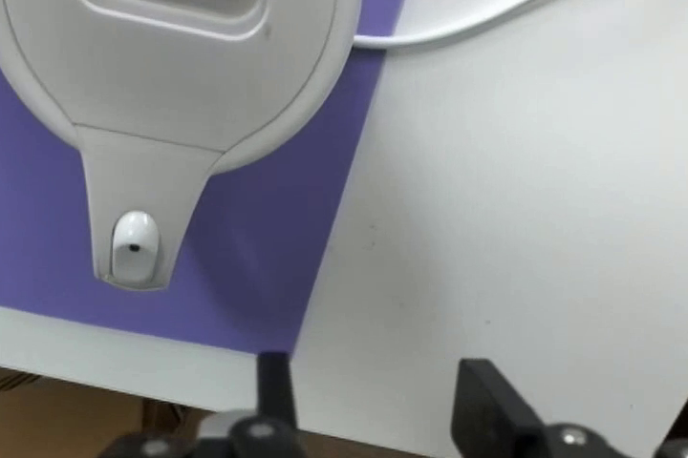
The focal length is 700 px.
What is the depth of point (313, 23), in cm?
22.3
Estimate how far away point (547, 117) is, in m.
0.420
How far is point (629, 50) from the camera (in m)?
0.408
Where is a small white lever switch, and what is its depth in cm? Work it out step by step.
Location: (135, 246)
Edges: (112, 248), (159, 251)
Span in pixels = √((159 - 112)² + (251 - 248)²) = 47 px
True span ≈ 1.7 cm
Depth = focal length · true span / span in pixels = 700 · 1.7 / 47 = 25.3 cm
